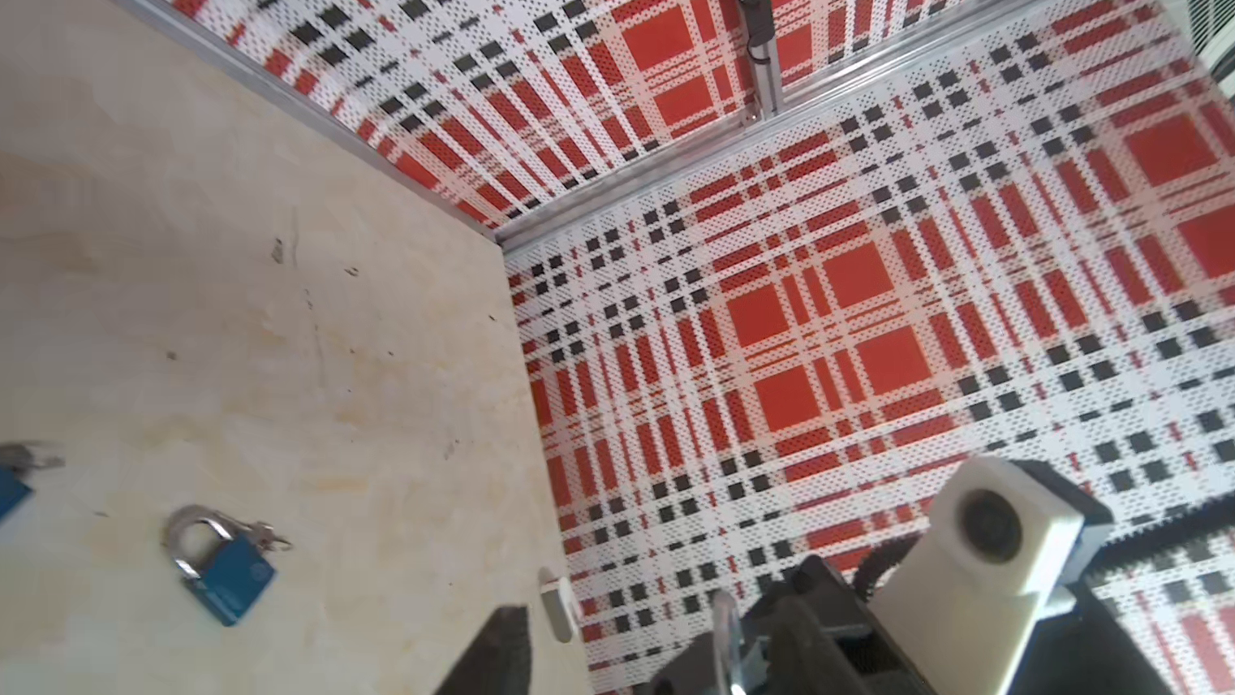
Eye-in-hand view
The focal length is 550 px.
Query: Can u tell how long the blue padlock located at (228,580) is
Use centimetres.
Result: 6.6 cm
Query: distance camera the blue padlock located at (228,580)
Use centimetres.
Result: 32.1 cm
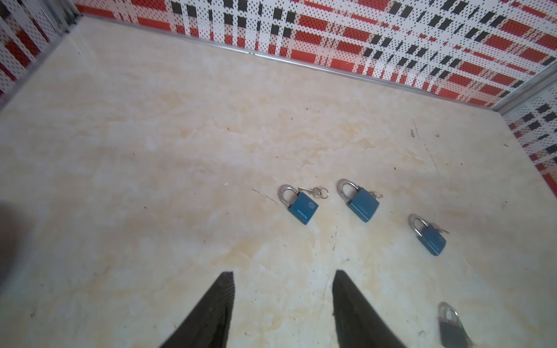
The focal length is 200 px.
Query: Can u tell how long the dark padlock located at (302,208) is
Use centimetres.
Result: 6.4 cm
Query: distance camera the dark padlock located at (302,208)
Use centimetres.
Result: 30.3 cm
